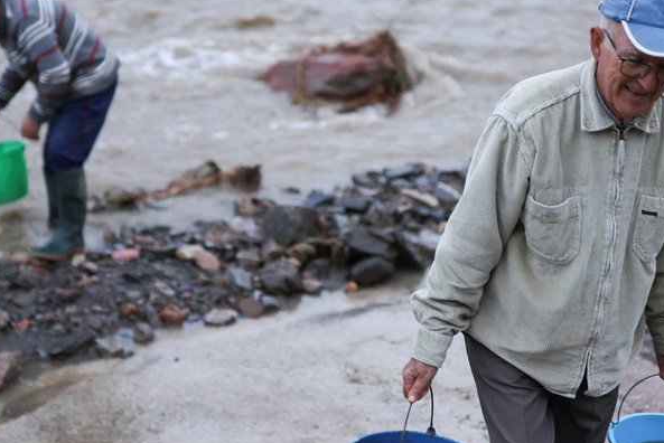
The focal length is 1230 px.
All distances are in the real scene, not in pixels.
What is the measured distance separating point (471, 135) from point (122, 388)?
4360 millimetres

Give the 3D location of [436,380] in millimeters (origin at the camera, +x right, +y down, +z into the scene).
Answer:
(410, 627, 4872)

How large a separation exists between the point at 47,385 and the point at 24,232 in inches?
75.1

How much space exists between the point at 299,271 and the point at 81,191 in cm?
121

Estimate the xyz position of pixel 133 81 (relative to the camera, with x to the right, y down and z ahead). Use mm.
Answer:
(-1608, -1142, 9976)

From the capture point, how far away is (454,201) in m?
7.02

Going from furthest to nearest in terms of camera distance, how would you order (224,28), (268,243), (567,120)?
(224,28) > (268,243) > (567,120)

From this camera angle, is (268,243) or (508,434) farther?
(268,243)

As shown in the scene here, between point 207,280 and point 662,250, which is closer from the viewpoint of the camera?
point 662,250

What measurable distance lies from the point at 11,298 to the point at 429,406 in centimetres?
223

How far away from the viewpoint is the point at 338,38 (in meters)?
11.2

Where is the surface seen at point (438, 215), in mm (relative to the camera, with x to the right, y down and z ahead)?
(596, -36, 6894)

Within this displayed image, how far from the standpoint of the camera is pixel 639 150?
275cm

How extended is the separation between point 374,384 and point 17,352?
1.57m

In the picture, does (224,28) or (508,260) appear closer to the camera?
(508,260)

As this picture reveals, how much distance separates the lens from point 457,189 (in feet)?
24.1

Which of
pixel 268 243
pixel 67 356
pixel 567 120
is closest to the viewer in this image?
pixel 567 120

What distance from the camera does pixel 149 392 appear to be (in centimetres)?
495

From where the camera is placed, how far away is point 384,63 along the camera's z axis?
9481 millimetres

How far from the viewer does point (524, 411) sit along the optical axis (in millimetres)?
2822

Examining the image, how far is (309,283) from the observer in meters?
6.05

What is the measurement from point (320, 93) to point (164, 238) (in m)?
3.04

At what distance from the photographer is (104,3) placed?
1240 centimetres
